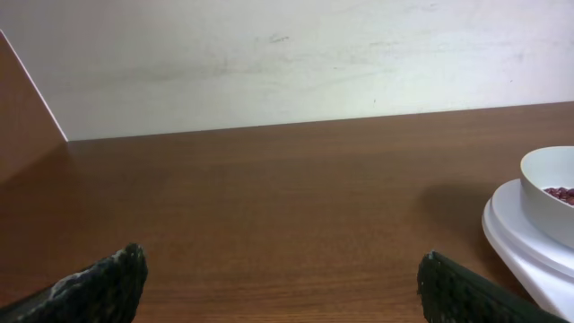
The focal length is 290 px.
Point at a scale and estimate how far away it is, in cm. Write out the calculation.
Position in the image: (536, 257)
Edge pixels: (513, 272), (554, 240)
Size in pixels = √((554 - 513)² + (272 - 240)²) = 52 px
Actual size ≈ 4.2 cm
Depth = focal length × actual size / size in pixels = 290 × 4.2 / 52 = 23.4 cm
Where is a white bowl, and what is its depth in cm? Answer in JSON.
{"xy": [547, 164], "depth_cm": 29.1}
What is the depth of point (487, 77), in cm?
56.7
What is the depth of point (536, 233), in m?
0.26
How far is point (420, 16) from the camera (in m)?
0.52
